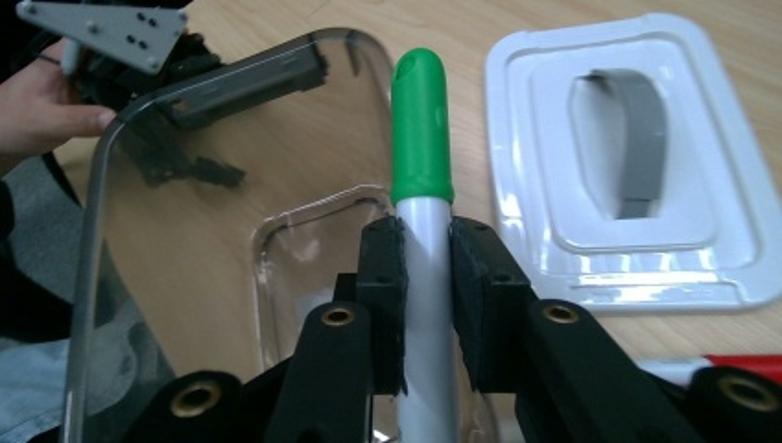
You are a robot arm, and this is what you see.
### Judging by the image, how wide do you think the green-capped marker near (421,139) is? Report lengths in cm.
I'd put it at 1.7 cm.

### From this vantage point, how far off is the green-capped marker near (421,139)? Report lengths in cm.
Close to 11.4 cm.

